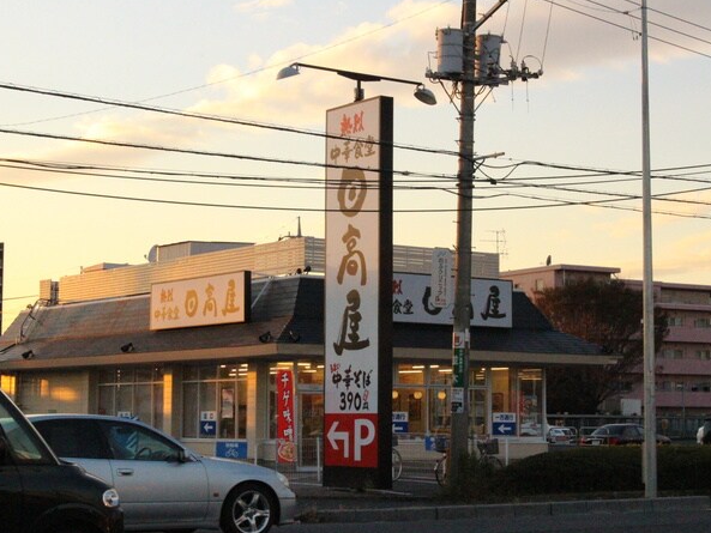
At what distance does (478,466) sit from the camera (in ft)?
73.4

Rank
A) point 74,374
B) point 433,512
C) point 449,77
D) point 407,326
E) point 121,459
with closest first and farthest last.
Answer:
1. point 121,459
2. point 433,512
3. point 449,77
4. point 407,326
5. point 74,374

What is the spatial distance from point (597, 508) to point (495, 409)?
18.3 meters

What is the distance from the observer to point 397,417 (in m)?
34.2

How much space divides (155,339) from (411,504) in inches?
718

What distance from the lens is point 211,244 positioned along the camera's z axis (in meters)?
46.7

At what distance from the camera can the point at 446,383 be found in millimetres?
38222

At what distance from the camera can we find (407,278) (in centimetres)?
3569

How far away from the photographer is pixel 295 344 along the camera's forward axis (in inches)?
1283

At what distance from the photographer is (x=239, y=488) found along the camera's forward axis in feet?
48.9

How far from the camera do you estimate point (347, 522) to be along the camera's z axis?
18434 millimetres

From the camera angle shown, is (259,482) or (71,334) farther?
(71,334)

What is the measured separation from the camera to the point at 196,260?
41.9 meters

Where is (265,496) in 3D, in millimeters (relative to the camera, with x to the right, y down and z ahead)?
(-1108, 2837, 15198)

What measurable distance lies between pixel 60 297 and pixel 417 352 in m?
17.9

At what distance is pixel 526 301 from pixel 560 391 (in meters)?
34.0

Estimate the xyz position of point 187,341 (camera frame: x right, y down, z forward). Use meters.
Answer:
(-4.96, 2.23, 36.45)

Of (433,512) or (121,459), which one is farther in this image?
(433,512)

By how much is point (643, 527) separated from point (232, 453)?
14.0 metres

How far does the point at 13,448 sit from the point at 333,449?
1578 centimetres

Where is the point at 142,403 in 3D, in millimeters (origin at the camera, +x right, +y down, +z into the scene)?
(-6931, 4439, 40041)

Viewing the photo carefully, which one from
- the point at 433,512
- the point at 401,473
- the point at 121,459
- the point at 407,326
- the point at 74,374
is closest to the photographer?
the point at 121,459
